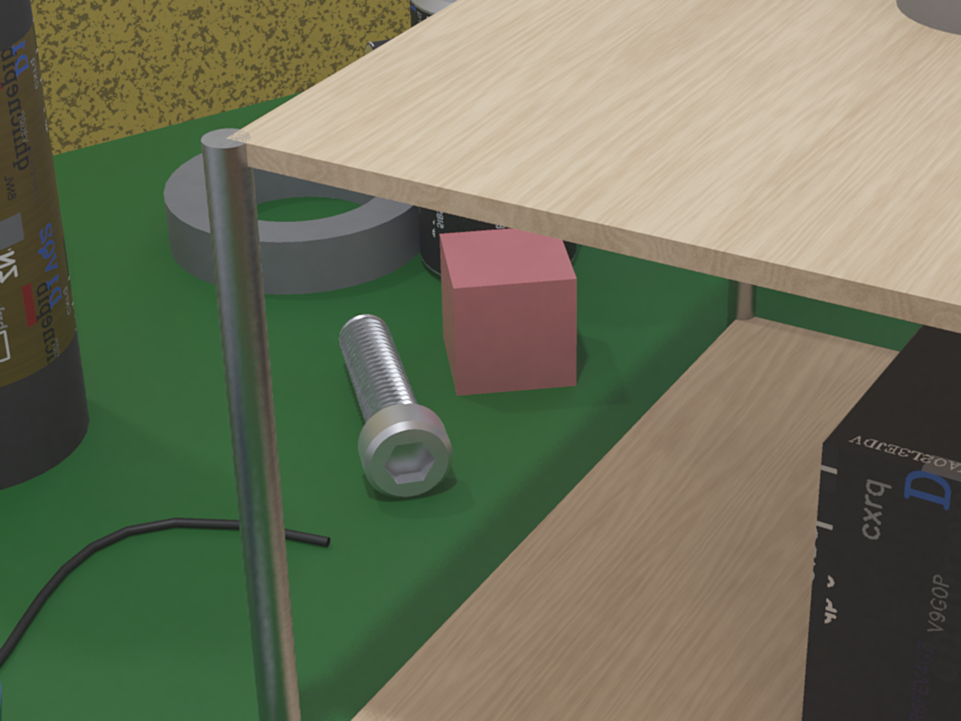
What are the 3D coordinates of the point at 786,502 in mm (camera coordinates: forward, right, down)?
(665, 103, 48)

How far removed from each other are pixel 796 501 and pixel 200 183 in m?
0.32

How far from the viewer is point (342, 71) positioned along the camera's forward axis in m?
0.48

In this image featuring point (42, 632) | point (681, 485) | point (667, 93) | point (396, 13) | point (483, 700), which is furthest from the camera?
point (396, 13)

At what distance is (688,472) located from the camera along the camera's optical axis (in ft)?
2.24

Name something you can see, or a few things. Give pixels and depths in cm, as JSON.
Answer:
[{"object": "bolt", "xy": [392, 415], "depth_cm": 67.2}]

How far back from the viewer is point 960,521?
507 millimetres

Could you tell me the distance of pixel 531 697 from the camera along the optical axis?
580mm

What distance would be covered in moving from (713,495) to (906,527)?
0.16 meters

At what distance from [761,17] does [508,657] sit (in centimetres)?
20.7

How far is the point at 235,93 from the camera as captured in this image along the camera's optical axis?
52.71 inches

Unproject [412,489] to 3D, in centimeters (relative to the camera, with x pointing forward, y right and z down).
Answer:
(67.9, -2.3, 4.4)

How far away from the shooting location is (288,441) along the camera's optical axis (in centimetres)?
71.6

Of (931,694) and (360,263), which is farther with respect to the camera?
(360,263)

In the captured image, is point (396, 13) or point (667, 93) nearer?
point (667, 93)

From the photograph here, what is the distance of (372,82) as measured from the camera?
0.48 metres

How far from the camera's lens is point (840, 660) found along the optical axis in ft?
1.80

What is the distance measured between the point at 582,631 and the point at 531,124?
0.675ft
